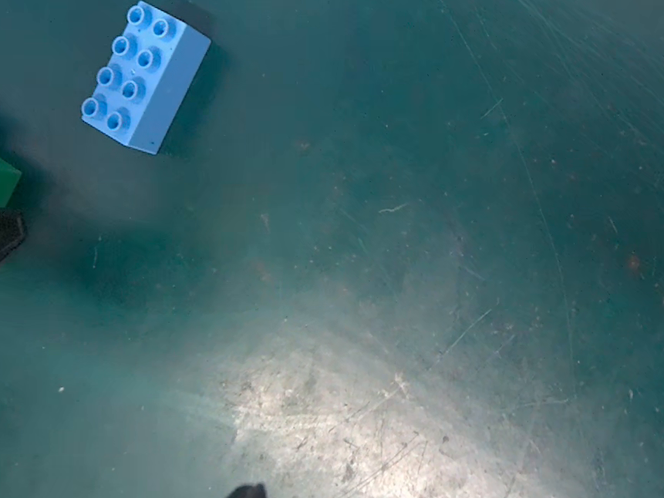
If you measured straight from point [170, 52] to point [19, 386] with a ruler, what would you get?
About 7.2 in apart.
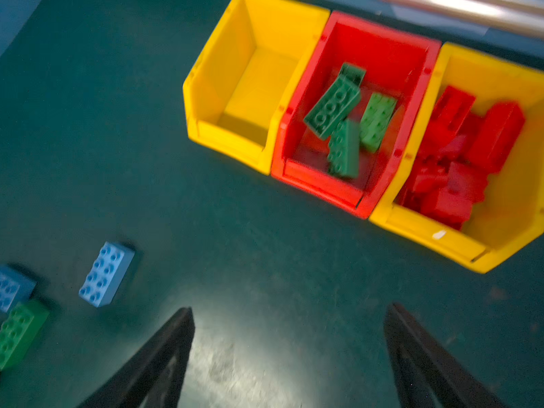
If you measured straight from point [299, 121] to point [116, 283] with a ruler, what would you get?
About 11.6 in apart.
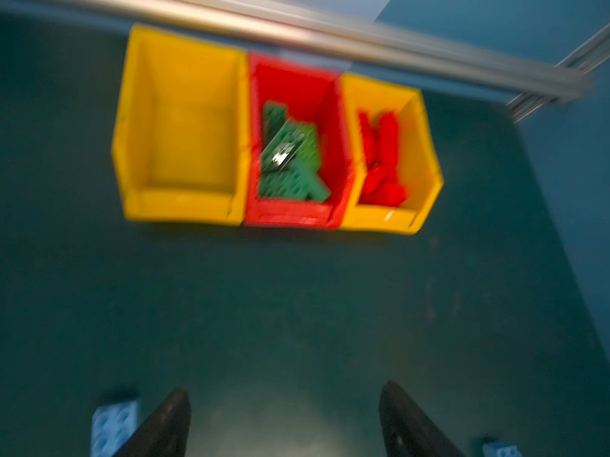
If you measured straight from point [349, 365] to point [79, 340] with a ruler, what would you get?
About 11.4 in apart.
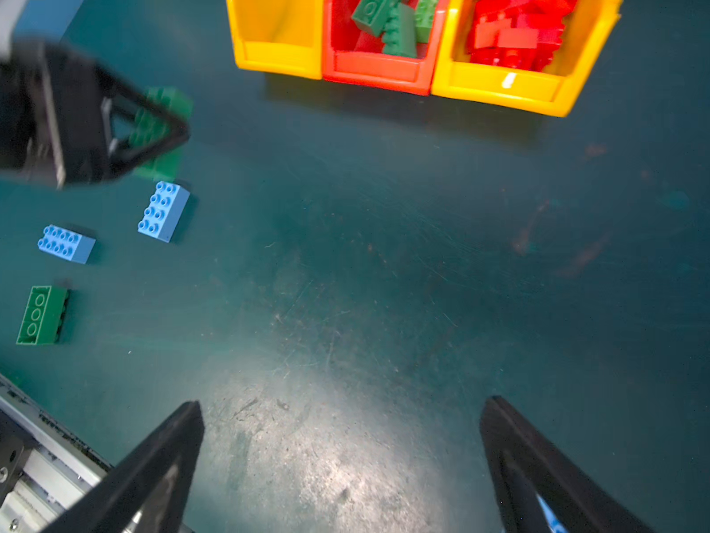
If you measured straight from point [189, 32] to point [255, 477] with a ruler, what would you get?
About 21.9 in apart.
